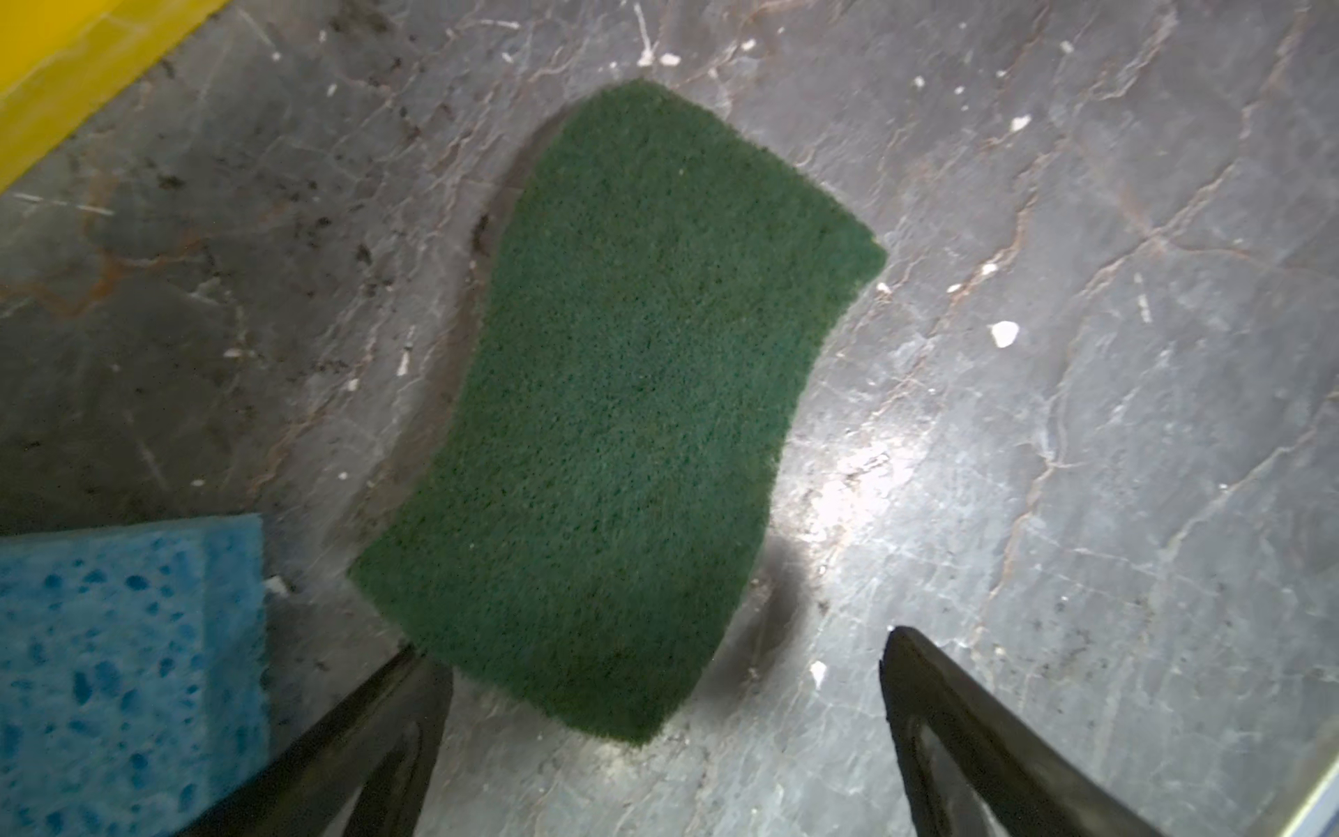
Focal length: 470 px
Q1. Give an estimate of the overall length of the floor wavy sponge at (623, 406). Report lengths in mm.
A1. 137mm

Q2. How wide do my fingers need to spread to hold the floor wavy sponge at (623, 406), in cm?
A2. 8.5cm

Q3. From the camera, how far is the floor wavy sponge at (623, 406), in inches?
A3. 4.3in

